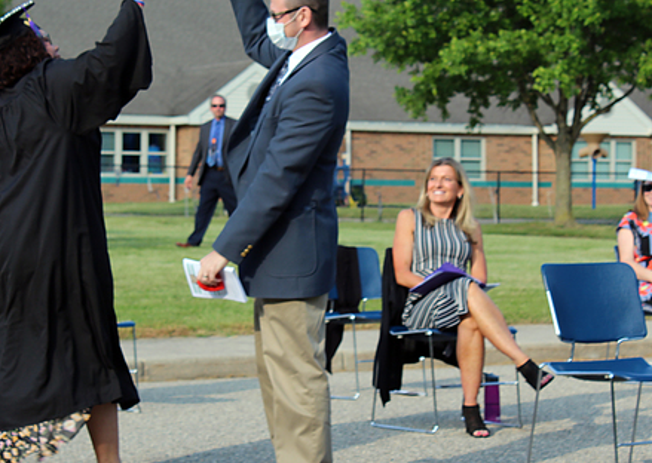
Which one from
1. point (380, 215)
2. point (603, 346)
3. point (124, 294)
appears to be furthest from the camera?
point (380, 215)

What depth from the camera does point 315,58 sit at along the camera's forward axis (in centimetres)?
445

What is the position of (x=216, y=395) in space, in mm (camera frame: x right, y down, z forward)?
(-762, 1136, 7752)

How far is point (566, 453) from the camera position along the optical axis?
6.00m

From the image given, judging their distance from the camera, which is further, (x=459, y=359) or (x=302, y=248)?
(x=459, y=359)

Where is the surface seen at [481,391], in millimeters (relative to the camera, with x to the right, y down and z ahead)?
(1114, 1141, 8065)

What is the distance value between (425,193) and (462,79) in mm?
20756

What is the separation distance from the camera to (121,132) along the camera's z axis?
3844 centimetres

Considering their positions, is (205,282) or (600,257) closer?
(205,282)

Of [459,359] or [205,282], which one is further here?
[459,359]

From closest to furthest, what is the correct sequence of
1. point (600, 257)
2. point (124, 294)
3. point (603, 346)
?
point (603, 346)
point (124, 294)
point (600, 257)

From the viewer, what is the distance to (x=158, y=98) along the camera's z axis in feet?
130

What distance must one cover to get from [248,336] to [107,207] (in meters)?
22.8

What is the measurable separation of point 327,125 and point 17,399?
5.42ft

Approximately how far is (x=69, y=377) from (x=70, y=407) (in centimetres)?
12

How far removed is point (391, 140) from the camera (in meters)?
40.9

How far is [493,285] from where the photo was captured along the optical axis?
7125 mm

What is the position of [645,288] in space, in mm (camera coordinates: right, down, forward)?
(2440, 436, 8641)

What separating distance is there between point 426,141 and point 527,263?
2550 cm

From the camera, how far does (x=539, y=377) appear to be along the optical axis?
552 centimetres

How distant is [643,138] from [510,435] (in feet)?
132

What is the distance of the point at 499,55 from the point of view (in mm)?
25796

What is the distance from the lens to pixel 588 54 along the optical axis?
26173mm
